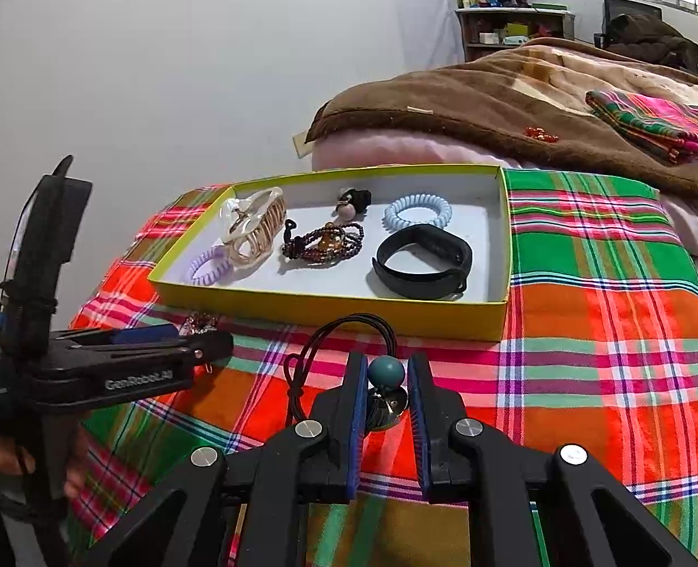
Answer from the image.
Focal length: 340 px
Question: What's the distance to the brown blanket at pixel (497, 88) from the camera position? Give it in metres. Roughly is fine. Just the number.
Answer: 0.50

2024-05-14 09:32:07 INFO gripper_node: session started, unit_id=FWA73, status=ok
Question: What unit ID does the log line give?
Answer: FWA73

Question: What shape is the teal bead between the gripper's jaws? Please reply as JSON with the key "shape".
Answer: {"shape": "round"}

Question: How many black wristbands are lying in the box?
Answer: There is one black wristband in the box.

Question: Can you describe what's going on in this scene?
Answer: A dark gripper is holding a black hair tie with a teal bead above a colourful plaid cloth, and part of a second gripper shows at the left. Behind it is a shallow box with a white inside holding hair ties, a beaded bracelet and a black wristband. A bed with a brown blanket and a shelf can be seen in the background.

